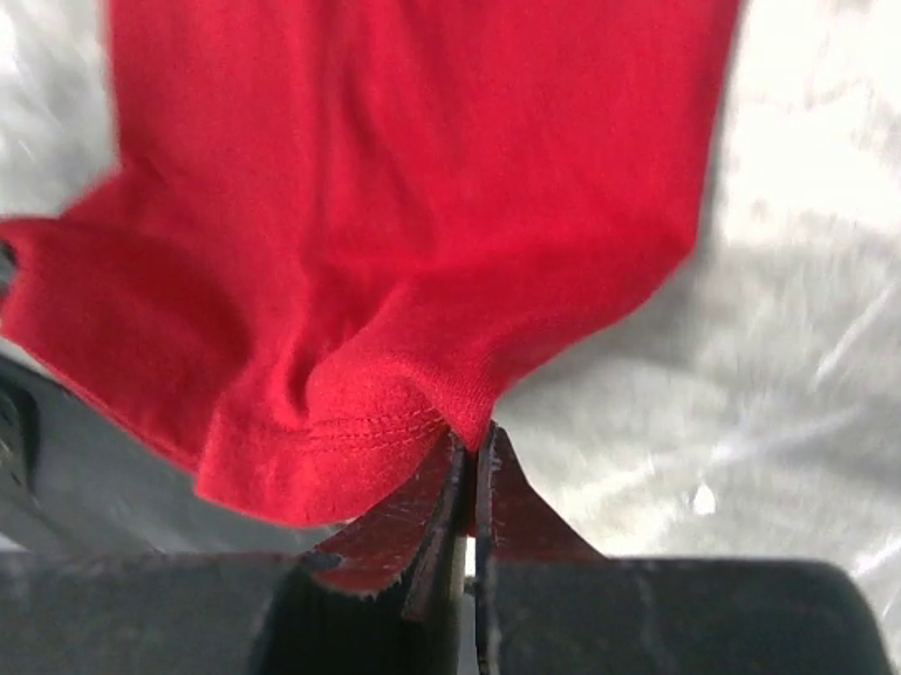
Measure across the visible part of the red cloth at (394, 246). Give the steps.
Actual size ≈ 21.4 cm
Edge pixels: (14, 246), (691, 246)
Apparent size = 691 − 14 = 677 px
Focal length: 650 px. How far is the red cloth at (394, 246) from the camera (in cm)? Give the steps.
Distance from the camera = focal length × actual size ÷ apparent size = 650 × 21.4 ÷ 677 = 20.5 cm
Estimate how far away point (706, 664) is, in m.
0.030
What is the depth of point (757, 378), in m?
0.187
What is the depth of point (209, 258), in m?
0.241
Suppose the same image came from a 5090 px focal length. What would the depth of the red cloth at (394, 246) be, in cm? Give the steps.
Distance from the camera = focal length × actual size ÷ apparent size = 5090 × 21.4 ÷ 677 = 160.9 cm
